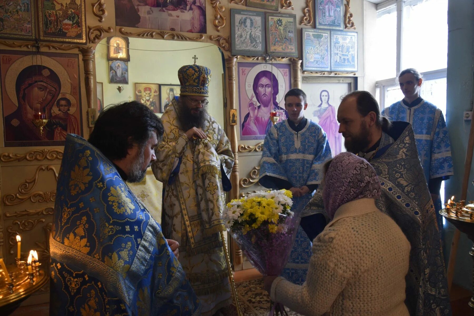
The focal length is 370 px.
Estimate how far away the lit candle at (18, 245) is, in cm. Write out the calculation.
Edge pixels: (18, 234), (18, 259)
True size ≈ 12.2 cm
Apparent size = 259 - 234 = 25 px
Distance from the camera = focal length * true size / apparent size = 370 * 12.2 / 25 = 180.6 cm
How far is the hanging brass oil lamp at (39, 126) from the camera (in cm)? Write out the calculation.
Edge pixels: (41, 118), (41, 135)
True size ≈ 16.2 cm
Apparent size = 135 - 118 = 17 px
Distance from the camera = focal length * true size / apparent size = 370 * 16.2 / 17 = 352.6 cm
